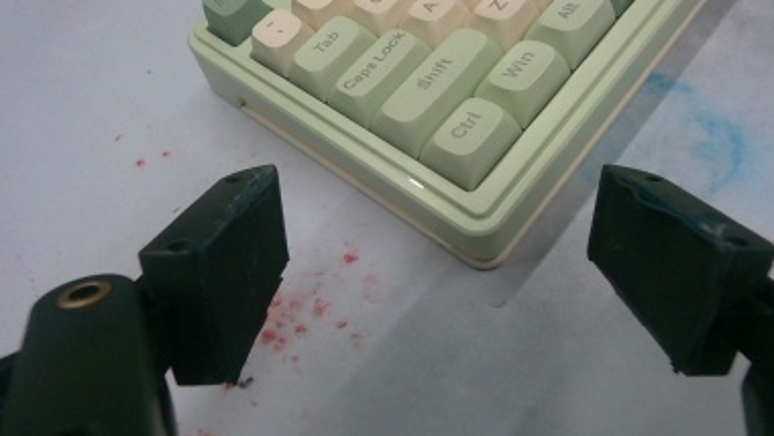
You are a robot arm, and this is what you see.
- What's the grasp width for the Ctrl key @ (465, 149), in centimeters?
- 2.2 centimeters.
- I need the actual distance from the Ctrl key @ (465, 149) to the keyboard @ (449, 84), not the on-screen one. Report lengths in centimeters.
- 2.2 centimeters.
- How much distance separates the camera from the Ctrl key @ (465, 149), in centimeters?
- 11.0 centimeters.
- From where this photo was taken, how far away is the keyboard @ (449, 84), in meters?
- 0.120 meters.
